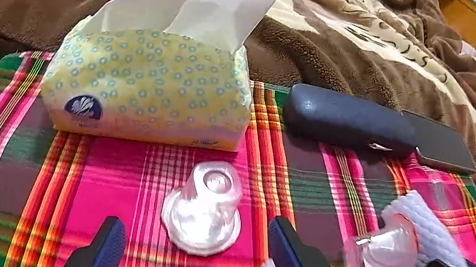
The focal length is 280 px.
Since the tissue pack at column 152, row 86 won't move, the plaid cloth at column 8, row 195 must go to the right in the image to meet it.
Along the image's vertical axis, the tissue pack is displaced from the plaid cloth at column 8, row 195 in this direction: up.
